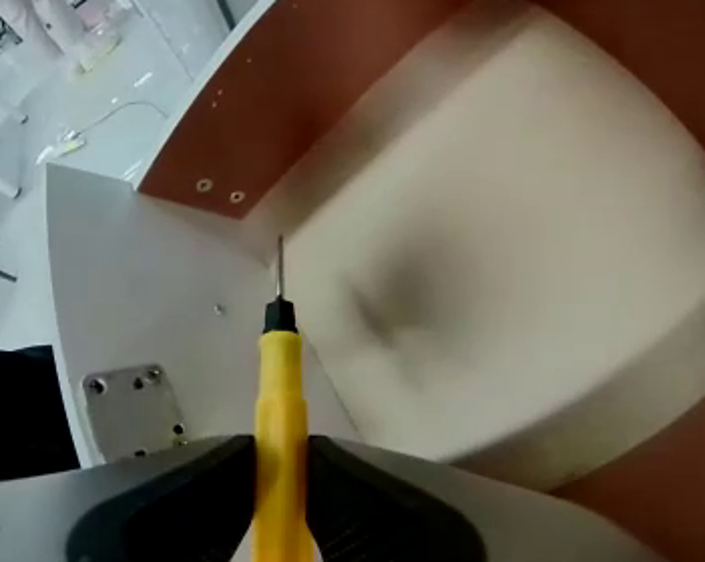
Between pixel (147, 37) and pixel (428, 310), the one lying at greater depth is pixel (147, 37).
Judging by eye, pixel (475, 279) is 16.1 cm from the camera.
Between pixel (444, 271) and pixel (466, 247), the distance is 1.7 cm.
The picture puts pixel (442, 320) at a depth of 16.7 cm.
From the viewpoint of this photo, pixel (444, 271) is 16.7 cm away.
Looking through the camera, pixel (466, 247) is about 16.3 cm away.
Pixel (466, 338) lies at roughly 16.1 cm from the camera.
